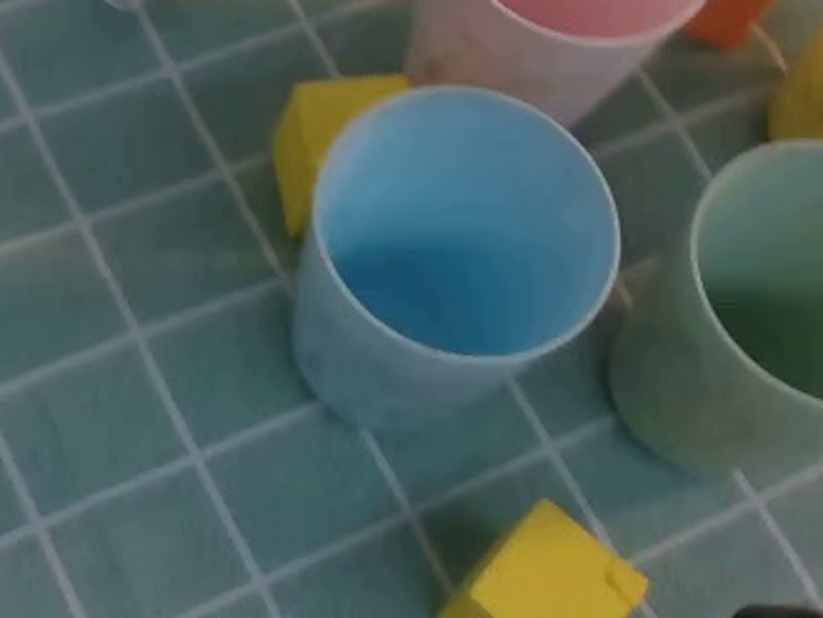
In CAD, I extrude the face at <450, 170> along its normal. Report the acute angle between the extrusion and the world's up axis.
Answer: 84°
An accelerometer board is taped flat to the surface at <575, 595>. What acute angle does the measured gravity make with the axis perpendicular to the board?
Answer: 1°
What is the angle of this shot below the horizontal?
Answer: 61°
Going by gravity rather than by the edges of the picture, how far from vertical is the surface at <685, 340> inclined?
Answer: 7°
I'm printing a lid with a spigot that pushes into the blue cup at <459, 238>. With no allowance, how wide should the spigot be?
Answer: 6.6 centimetres
